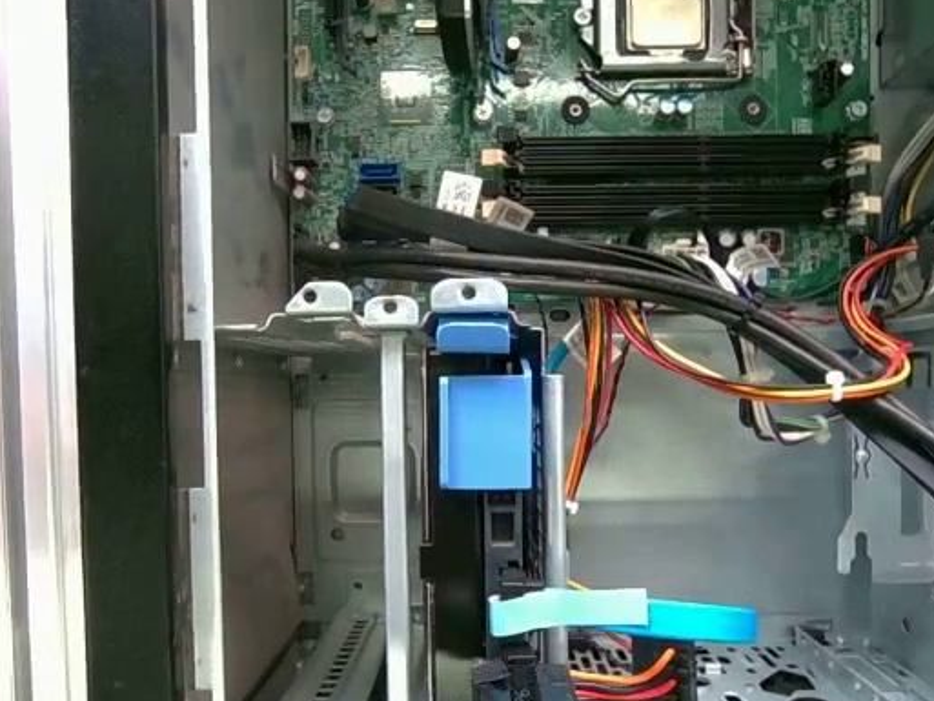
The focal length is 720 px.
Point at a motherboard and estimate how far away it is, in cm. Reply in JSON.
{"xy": [585, 99], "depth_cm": 30.1}
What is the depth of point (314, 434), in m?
0.319
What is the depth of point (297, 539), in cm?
31.8
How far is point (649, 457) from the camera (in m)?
0.321
